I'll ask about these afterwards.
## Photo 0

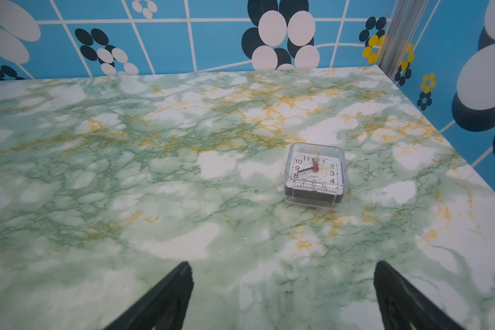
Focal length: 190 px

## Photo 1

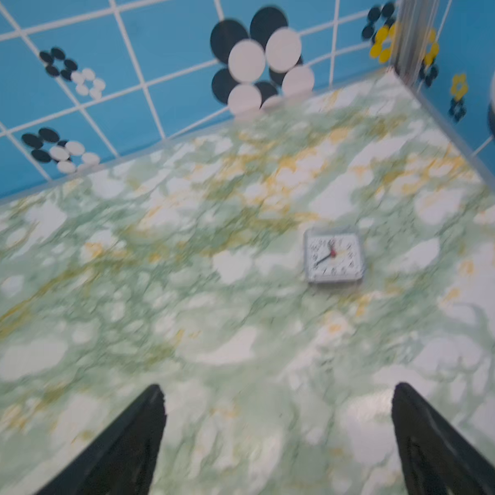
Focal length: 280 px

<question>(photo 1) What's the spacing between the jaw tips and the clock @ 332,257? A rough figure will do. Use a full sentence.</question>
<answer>The straight-line distance between the gripper tips and the clock @ 332,257 is 0.20 m.</answer>
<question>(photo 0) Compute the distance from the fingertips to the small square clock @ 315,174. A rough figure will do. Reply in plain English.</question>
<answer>Straight-line range from the fingertips to the small square clock @ 315,174: 0.11 m.</answer>
